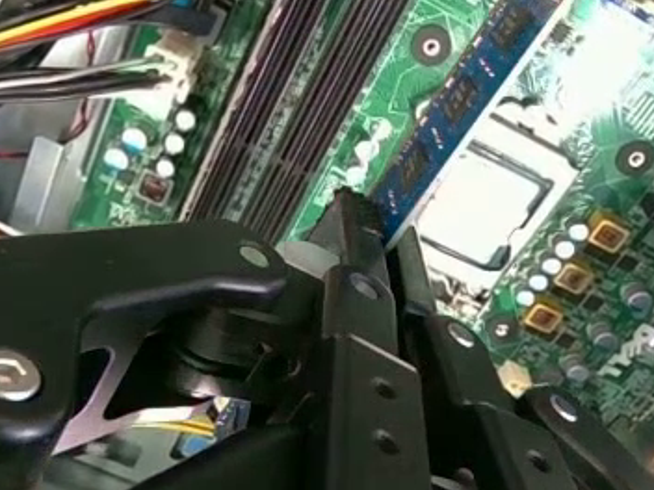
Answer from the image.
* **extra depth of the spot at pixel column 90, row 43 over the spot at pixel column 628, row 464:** 11.5 centimetres.
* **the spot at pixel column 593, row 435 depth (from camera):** 11.9 centimetres.
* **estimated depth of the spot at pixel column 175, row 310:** 10.2 centimetres.
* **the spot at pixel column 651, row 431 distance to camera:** 28.9 centimetres.
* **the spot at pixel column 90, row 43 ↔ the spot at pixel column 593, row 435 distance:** 18.5 centimetres.
